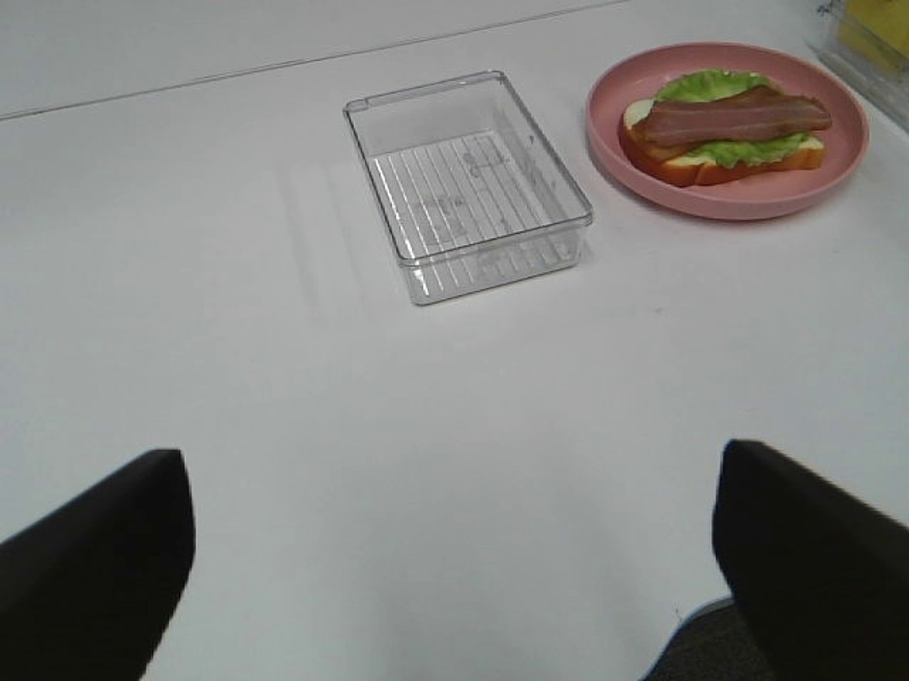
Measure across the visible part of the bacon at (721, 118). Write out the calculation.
Physical size: about 14.2 cm
Edges: (638, 132), (819, 103)
Size in pixels = sqrt((819 - 638)^2 + (132 - 103)^2) = 183 px
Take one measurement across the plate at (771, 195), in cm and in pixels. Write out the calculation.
Physical size: about 20.5 cm
Edges: (587, 131), (867, 131)
Size in pixels = 867 - 587 = 280 px
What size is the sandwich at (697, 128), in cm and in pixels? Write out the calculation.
Physical size: about 15.5 cm
Edges: (619, 140), (825, 109)
Size in pixels = sqrt((825 - 619)^2 + (140 - 109)^2) = 208 px
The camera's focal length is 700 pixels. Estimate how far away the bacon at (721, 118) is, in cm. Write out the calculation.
Distance = focal length * physical size / size in pixels = 700 * 14.2 / 183 = 54.3 cm
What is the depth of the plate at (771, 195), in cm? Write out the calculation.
Distance = focal length * physical size / size in pixels = 700 * 20.5 / 280 = 51.2 cm
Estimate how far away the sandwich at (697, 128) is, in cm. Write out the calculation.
Distance = focal length * physical size / size in pixels = 700 * 15.5 / 208 = 52.2 cm
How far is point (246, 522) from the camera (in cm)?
37.8
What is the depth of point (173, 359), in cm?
45.3
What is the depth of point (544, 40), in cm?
69.1
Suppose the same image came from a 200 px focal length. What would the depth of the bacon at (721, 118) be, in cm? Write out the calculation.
Distance = focal length * physical size / size in pixels = 200 * 14.2 / 183 = 15.5 cm
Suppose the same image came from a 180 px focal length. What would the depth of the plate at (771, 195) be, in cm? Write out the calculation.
Distance = focal length * physical size / size in pixels = 180 * 20.5 / 280 = 13.2 cm
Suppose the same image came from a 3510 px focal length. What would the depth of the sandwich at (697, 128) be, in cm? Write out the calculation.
Distance = focal length * physical size / size in pixels = 3510 * 15.5 / 208 = 261.6 cm
